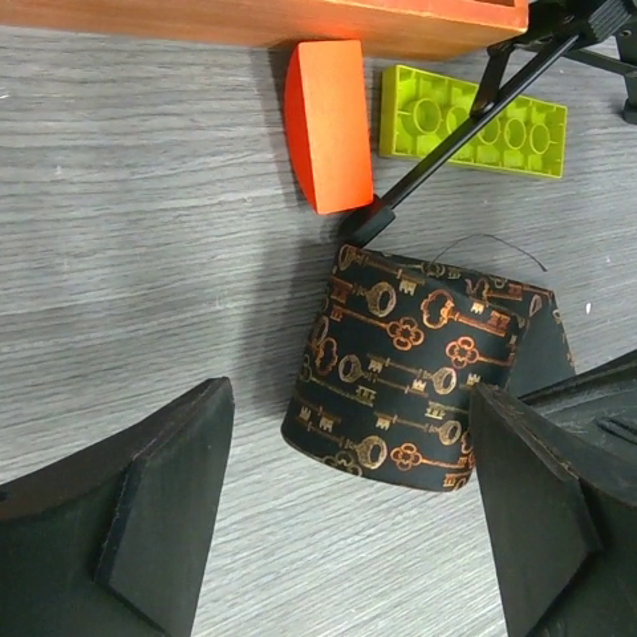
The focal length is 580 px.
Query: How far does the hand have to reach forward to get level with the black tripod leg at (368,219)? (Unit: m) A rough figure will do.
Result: 0.08
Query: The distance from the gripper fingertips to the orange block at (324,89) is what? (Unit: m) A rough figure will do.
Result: 0.10
